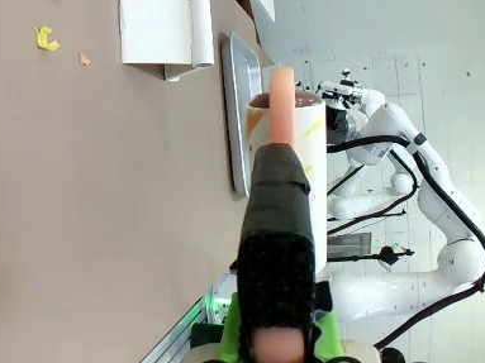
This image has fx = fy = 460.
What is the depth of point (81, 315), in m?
0.385
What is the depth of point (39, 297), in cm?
32.9
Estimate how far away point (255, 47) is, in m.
1.335
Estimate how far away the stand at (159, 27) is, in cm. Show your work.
Physical size ~ 11.0 cm
Opposite edges: (119, 27), (212, 27)
Apparent size = 212 - 119 = 93 px
Depth = focal length * physical size / apparent size = 460 * 11.0 / 93 = 54.4 cm
